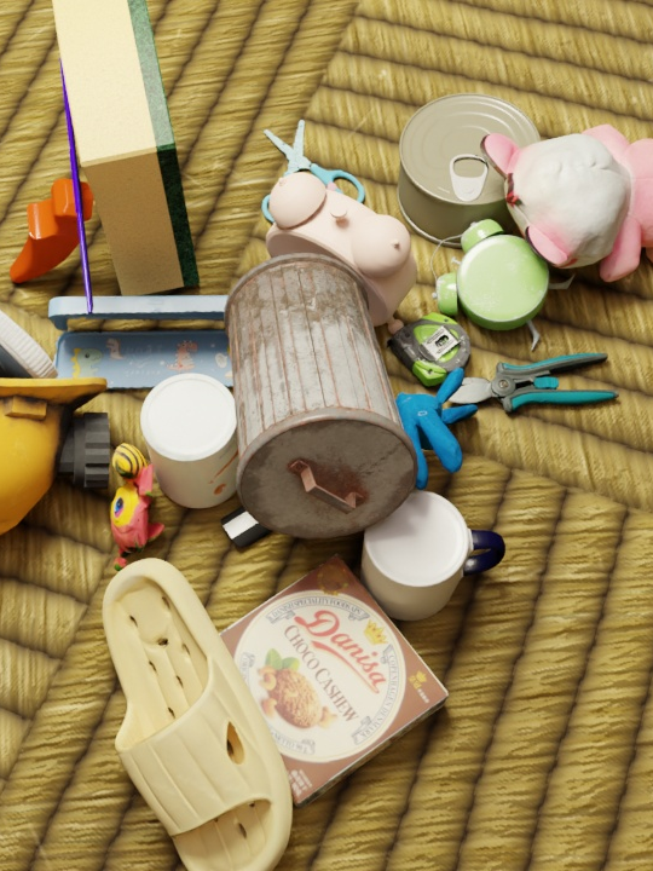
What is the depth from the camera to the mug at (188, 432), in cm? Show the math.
Edges: (190, 373), (190, 508)
Real size across the view ≈ 11.5 cm
Apparent size = 508 - 373 = 135 px
Focal length ≈ 1110 px
Distance from the camera = focal length * real size / apparent size = 1110 * 11.5 / 135 = 94.6 cm
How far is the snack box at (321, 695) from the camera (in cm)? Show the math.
Edges: (267, 600), (376, 753)
Real size across the view ≈ 14.9 cm
Apparent size = sqrt((376 - 267)^2 + (753 - 600)^2) = 188 px
Distance from the camera = focal length * real size / apparent size = 1110 * 14.9 / 188 = 88.0 cm
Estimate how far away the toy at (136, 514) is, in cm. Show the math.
Edges: (127, 443), (139, 549)
Real size across the view ≈ 9.0 cm
Apparent size = sqrt((139 - 127)^2 + (549 - 443)^2) = 107 px
Distance from the camera = focal length * real size / apparent size = 1110 * 9.0 / 107 = 93.4 cm
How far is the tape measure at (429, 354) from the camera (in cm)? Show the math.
Edges: (406, 367), (460, 325)
Real size across the view ≈ 6.1 cm
Apparent size = sqrt((460 - 406)^2 + (367 - 325)^2) = 68 px
Distance from the camera = focal length * real size / apparent size = 1110 * 6.1 / 68 = 99.6 cm
